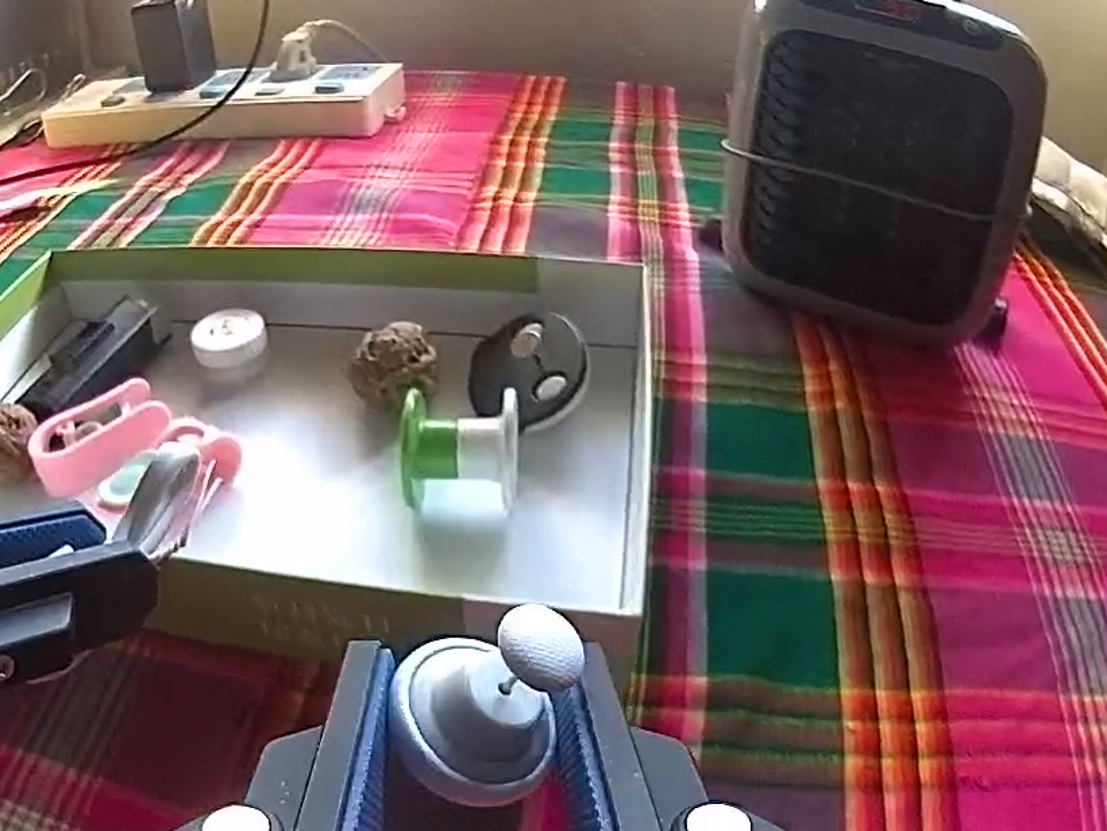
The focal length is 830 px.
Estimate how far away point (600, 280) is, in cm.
27.4
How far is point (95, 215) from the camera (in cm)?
40.9
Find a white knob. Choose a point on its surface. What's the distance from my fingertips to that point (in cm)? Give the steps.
Where the fingertips would meet: pixel (472, 689), depth ≈ 12.9 cm
White knob: pixel (535, 641), depth ≈ 10.1 cm
Forward = object depth − fingertip depth = 10.1 − 12.9 = -2.8 cm
Right of the fingertips ≈ 0.8 cm
Down from the fingertips ≈ -1.4 cm
Straight-line distance = √(forward² + right² + down²) = √((-2.8)² + 0.8² + (-1.4)²) = 3.2 cm
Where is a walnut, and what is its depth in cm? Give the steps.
Pixel: (392, 361)
Edge pixels: (351, 382), (435, 348)
Apparent size = √((435 − 351)² + (382 − 348)²) = 91 px
True size ≈ 2.9 cm
Depth = focal length × true size / apparent size = 830 × 2.9 / 91 = 26.5 cm
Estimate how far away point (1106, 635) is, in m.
0.189
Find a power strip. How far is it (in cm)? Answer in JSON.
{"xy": [347, 97], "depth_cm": 45.1}
